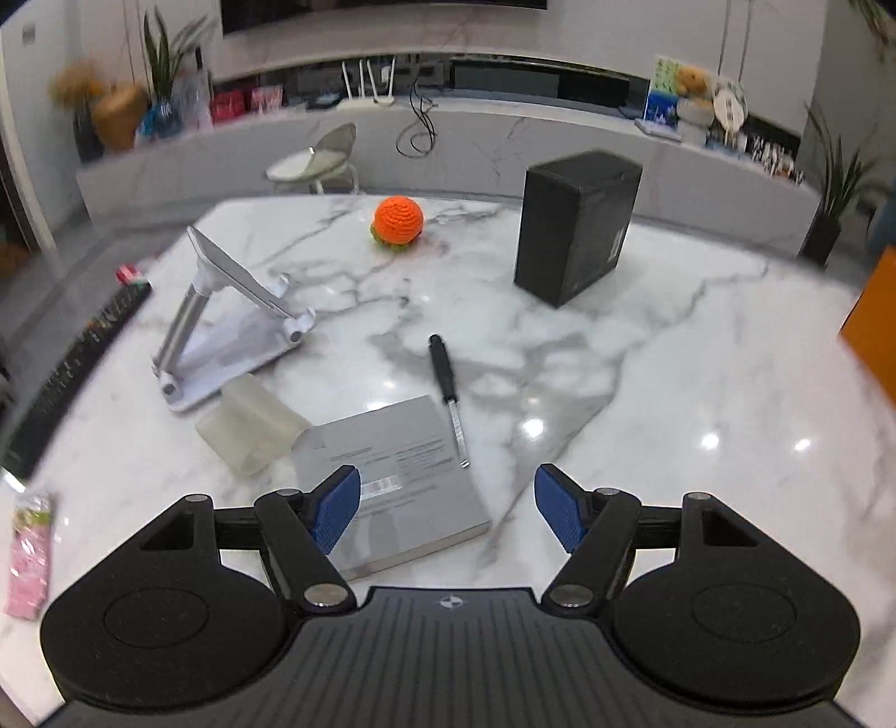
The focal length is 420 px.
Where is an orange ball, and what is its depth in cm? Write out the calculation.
Pixel: (399, 215)
Edge pixels: (374, 215), (423, 228)
Span in pixels = √((423 − 374)² + (228 − 215)²) = 51 px
True span ≈ 4.4 cm
Distance from the camera = focal length × true span ÷ span in pixels = 420 × 4.4 ÷ 51 = 36.2 cm
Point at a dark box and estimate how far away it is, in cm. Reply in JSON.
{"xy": [577, 200], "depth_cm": 25.3}
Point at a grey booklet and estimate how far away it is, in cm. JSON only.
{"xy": [421, 504], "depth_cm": 19.6}
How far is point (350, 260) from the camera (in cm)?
36.3
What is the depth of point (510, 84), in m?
1.317
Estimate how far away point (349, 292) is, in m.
0.330
